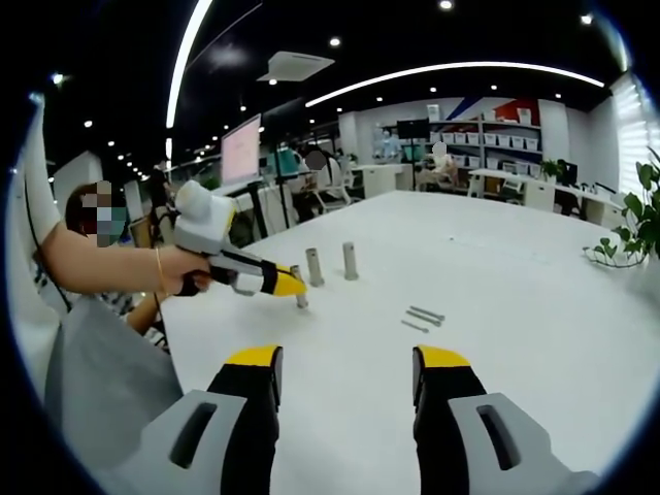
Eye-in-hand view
Estimate the distance from the camera to the surface at (302,319). Answer: 29.7 cm.
From where this photo was taken, how far away is the surface at (210,197)? Answer: 20.5 cm.
How far does the camera sit from the surface at (239,173)? Answer: 73.8 cm.
